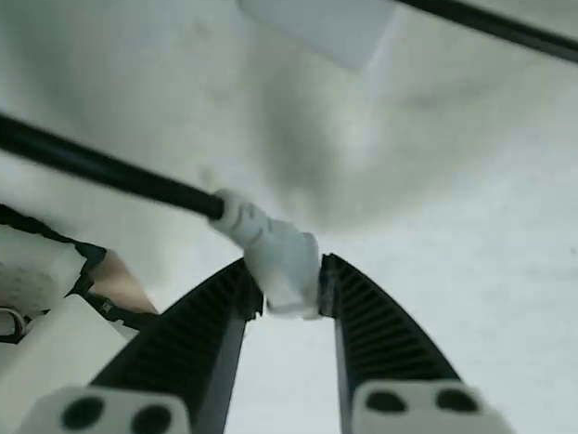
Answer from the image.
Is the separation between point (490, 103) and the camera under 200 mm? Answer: Yes
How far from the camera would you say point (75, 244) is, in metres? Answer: Approx. 0.177 m
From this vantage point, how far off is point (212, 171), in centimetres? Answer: Approx. 13.3 cm
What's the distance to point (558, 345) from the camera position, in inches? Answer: Approx. 5.2 in
